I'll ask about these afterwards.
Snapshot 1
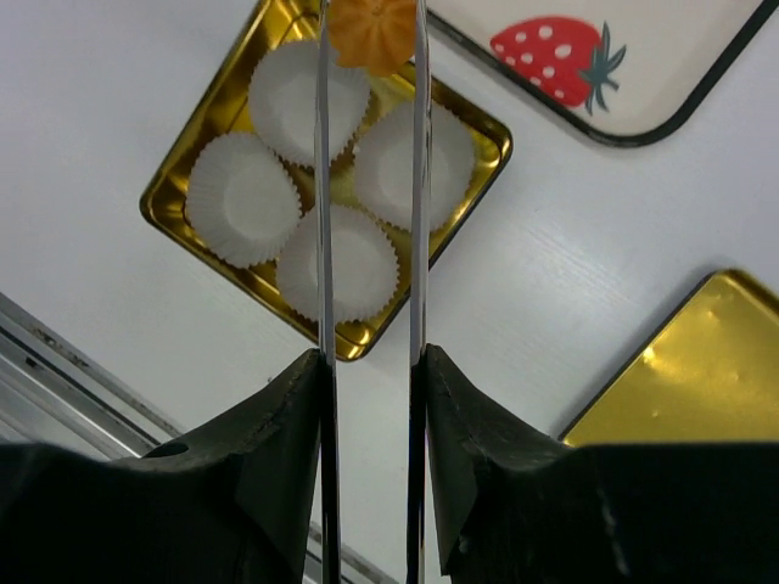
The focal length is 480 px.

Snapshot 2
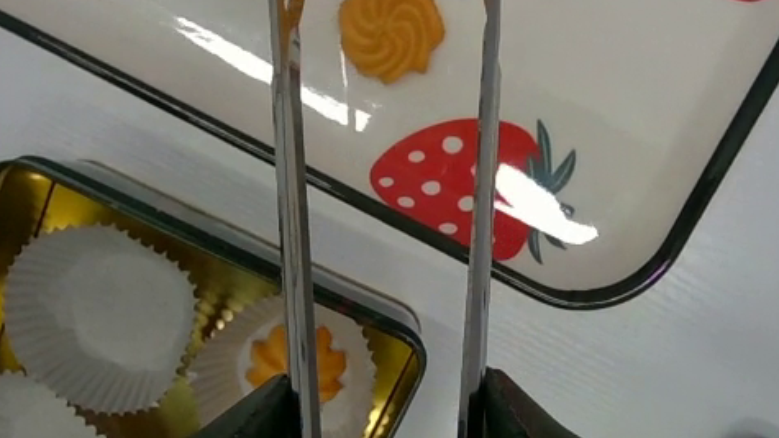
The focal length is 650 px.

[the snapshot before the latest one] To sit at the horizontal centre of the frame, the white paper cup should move right.
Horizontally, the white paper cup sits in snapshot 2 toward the left.
